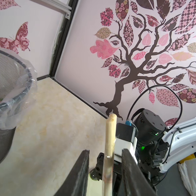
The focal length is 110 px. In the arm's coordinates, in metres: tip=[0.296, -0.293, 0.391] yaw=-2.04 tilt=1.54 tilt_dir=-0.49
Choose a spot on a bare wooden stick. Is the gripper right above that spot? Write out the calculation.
Bare wooden stick: at (111, 129)
Spot straight below the gripper: (104, 155)
Error right in the picture ≈ -0.006 m, ignoring height (the point only appears right of the landing spot because of the viewpoint)
Error up in the picture ≈ 0.006 m
Picture right, in the arm's axes = (cos(yaw), sin(yaw)) = (cos(-2.04), sin(-2.04)) = (-0.452, -0.892)
Picture up, in the arm's axes = (-sin(yaw), cos(yaw)) = (0.892, -0.452)
Move = error right · picture right + error up · picture up = -0.006 · (-0.452, -0.892) + 0.006 · (0.892, -0.452) = (0.008, 0.003) m
New position = tip + move = (0.296, -0.293) + (0.008, 0.003) = (0.304, -0.290) m
Length of the move = √(0.008² + 0.003²) = 0.009 m
Lined up (within 0.02 m)? 0.009 < 0.02, so yes
